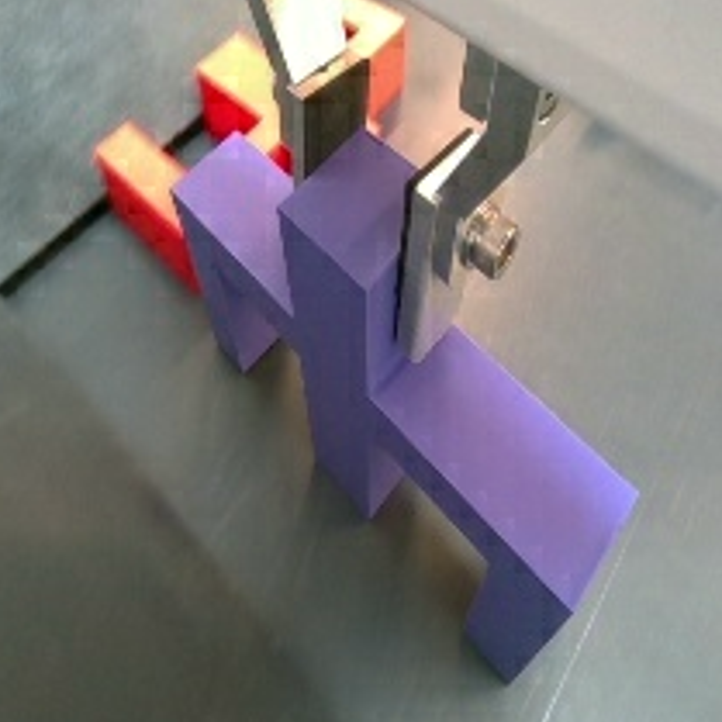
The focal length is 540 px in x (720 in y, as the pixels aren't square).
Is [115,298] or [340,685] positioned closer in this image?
[340,685]

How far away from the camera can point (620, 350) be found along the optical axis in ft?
0.774

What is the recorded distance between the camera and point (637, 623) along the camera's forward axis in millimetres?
185

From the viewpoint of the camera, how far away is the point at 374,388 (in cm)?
15.8

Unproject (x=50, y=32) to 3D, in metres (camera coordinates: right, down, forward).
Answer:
(-0.151, -0.120, 0.258)

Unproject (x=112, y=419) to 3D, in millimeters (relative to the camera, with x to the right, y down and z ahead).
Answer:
(-105, 19, 222)

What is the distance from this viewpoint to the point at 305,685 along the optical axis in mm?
174

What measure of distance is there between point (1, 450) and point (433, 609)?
0.149m

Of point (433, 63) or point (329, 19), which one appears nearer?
point (329, 19)

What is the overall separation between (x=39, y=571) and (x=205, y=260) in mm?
99

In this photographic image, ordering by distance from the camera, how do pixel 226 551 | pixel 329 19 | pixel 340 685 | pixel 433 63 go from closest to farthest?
pixel 329 19 → pixel 340 685 → pixel 226 551 → pixel 433 63

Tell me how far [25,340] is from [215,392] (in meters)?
0.085

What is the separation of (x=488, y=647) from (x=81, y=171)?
9.68 inches

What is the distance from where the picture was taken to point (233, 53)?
0.928 feet

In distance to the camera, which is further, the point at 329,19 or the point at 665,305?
the point at 665,305

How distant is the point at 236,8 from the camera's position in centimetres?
31.0

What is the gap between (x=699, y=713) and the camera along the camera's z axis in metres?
0.173

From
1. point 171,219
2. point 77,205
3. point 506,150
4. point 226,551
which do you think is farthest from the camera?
point 77,205

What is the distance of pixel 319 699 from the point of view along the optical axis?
17.3 centimetres

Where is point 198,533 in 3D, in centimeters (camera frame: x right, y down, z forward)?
(-6.1, 4.9, 19.9)

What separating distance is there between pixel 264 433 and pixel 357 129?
10.3 centimetres

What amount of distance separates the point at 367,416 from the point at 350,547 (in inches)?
2.04

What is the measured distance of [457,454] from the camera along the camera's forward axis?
0.490 ft
